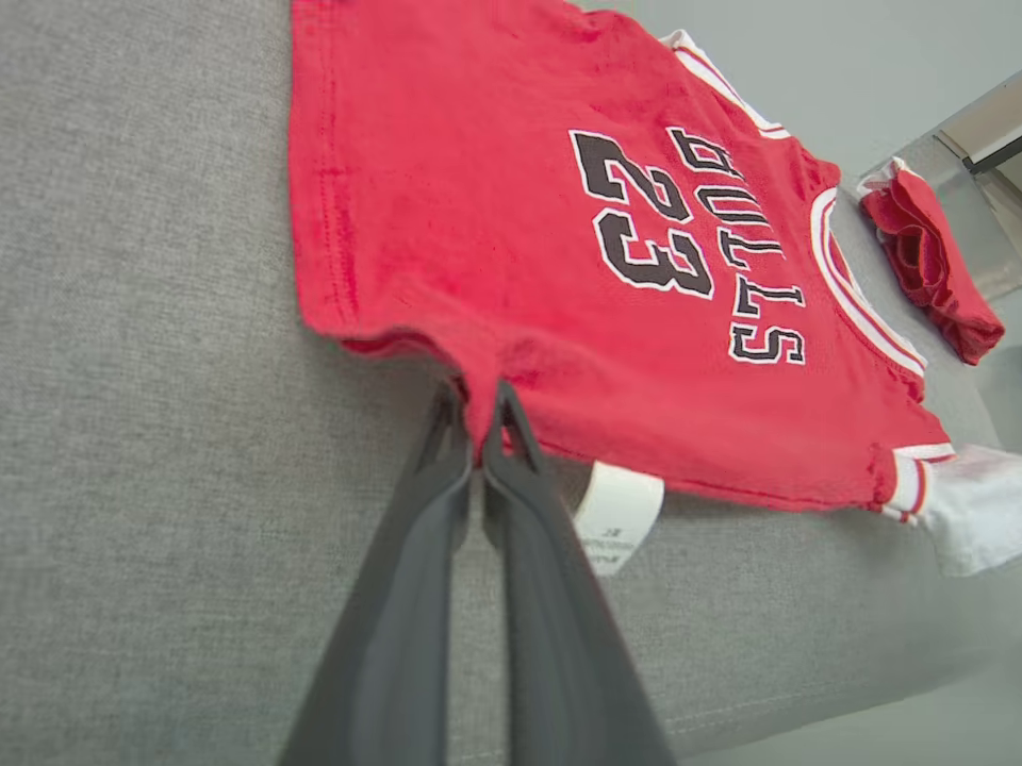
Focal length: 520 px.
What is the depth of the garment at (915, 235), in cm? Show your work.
Actual size: about 20.1 cm
Opposite edges: (880, 169), (980, 358)
Size in pixels = sqrt((980 - 880)^2 + (358 - 169)^2) = 214 px
Depth = focal length * actual size / size in pixels = 520 * 20.1 / 214 = 48.8 cm
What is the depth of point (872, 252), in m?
0.455
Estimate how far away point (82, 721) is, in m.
0.116
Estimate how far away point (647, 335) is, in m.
0.246
